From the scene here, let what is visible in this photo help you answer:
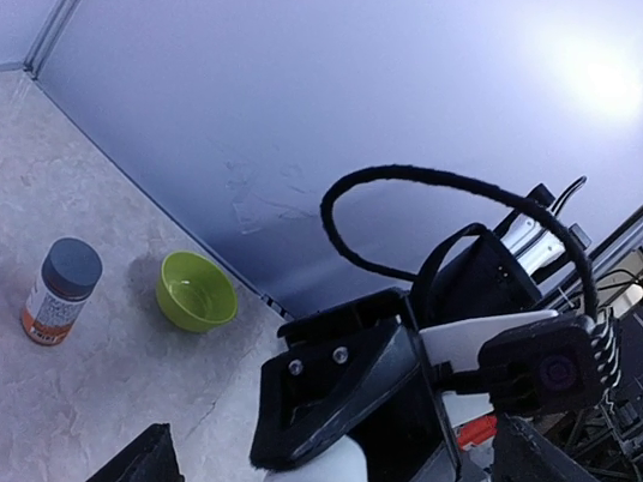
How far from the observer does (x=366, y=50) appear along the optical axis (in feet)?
1.947

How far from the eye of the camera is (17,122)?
1.654ft

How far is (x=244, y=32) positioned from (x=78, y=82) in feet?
1.124

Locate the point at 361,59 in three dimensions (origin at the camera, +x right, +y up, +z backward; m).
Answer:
(0.060, 0.275, -0.600)

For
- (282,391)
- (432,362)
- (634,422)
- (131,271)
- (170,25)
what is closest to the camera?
(282,391)

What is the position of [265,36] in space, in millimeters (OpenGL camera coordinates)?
(-88, 318, -605)

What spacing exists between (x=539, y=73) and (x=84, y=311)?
70.2 cm

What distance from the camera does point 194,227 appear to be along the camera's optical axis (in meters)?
0.747

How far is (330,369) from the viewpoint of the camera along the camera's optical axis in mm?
161

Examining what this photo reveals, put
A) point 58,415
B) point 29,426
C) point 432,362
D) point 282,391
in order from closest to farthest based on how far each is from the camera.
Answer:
point 282,391, point 432,362, point 29,426, point 58,415

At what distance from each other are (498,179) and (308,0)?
0.410m

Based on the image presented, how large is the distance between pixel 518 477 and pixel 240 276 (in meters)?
0.713

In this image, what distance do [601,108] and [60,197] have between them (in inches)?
32.44

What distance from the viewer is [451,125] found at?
618 millimetres

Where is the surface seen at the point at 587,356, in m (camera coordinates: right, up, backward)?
(0.094, -0.041, -0.126)

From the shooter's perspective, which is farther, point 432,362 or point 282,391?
point 432,362

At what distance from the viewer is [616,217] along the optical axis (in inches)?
24.74

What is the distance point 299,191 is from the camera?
69.5cm

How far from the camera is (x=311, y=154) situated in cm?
66.8

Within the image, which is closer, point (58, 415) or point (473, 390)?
point (473, 390)

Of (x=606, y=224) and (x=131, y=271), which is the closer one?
(x=131, y=271)

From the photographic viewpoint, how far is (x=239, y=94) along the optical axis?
2.119 feet

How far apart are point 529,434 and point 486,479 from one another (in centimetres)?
82.2
